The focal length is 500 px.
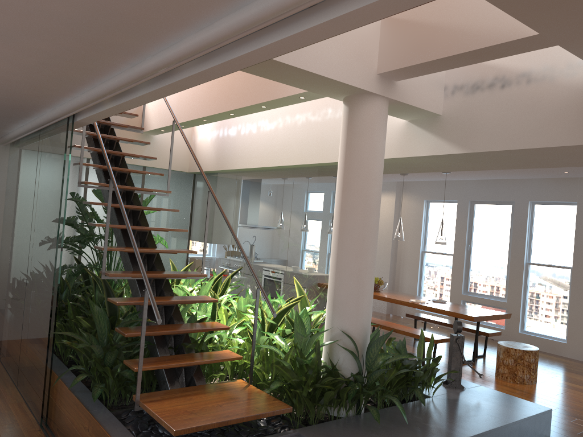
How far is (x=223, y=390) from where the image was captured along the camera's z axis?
3252 mm

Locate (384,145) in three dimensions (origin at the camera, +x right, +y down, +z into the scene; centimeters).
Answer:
(66, -52, 358)

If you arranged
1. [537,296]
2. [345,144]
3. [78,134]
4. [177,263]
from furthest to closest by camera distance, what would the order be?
[537,296], [177,263], [78,134], [345,144]

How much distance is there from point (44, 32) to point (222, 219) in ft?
15.3

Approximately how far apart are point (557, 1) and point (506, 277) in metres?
6.94

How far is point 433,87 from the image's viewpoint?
3.84 meters

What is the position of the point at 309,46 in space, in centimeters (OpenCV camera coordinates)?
(11, -105, 308)

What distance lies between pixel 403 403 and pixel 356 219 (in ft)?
4.95

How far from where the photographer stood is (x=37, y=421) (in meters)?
3.77

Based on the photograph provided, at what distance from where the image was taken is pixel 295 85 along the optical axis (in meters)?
3.43

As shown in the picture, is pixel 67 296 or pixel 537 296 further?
pixel 537 296

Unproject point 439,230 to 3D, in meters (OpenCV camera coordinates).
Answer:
(2.00, 0.16, 6.79)

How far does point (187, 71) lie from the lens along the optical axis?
2.34 m

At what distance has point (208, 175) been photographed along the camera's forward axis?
23.4 ft

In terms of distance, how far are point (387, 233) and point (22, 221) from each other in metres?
7.12

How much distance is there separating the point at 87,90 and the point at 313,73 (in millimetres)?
1383

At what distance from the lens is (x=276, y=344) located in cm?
413

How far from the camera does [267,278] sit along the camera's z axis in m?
5.82

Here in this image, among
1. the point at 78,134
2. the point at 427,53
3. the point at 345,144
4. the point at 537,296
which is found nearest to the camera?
the point at 427,53

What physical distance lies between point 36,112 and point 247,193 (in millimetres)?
2776

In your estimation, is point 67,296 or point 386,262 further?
point 386,262

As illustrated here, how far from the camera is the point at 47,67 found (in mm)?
2658

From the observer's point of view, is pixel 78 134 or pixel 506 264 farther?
pixel 506 264
